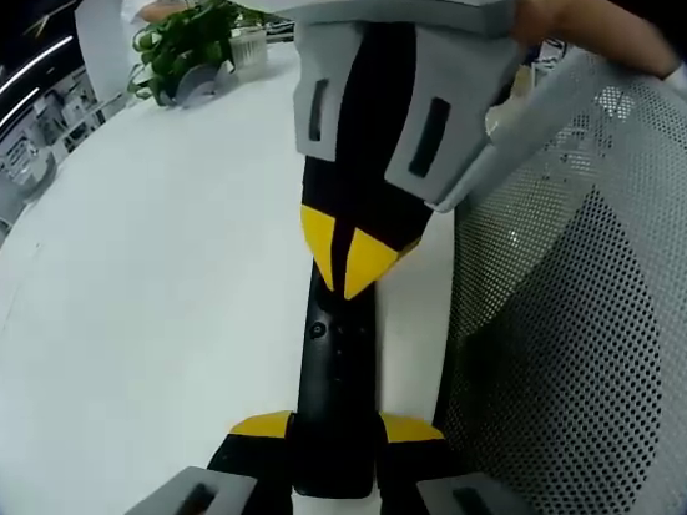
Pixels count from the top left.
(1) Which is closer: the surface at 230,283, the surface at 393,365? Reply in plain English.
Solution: Comparing the surface at 230,283 with the surface at 393,365, the nearer to the camera is the surface at 393,365.
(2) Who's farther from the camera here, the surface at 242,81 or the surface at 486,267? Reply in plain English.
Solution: Given the surface at 242,81 and the surface at 486,267, the farther one from the lens is the surface at 242,81.
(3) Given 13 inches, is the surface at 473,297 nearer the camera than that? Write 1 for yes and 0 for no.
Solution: 1
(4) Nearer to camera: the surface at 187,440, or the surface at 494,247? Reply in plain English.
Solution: In the comparison between the surface at 187,440 and the surface at 494,247, the closer to the camera is the surface at 187,440.
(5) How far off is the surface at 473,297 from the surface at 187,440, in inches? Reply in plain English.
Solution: The actual distance between the surface at 187,440 and the surface at 473,297 is close to 7.9 inches.
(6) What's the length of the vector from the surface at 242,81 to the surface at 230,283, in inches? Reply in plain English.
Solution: The 3D distance between the surface at 242,81 and the surface at 230,283 comes to 22.7 inches.
